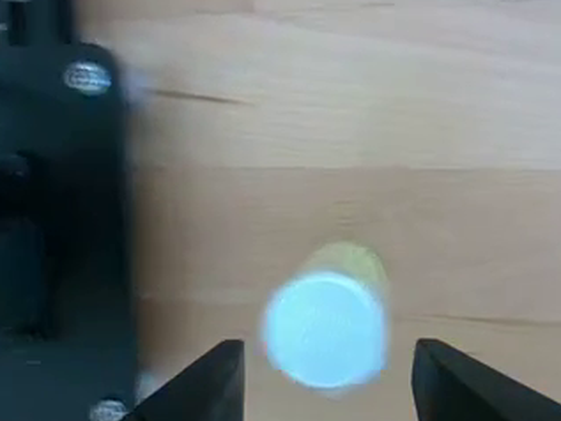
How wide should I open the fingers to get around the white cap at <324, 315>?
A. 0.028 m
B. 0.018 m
A. 0.028 m
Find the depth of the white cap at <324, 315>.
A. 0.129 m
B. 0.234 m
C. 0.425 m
A. 0.129 m
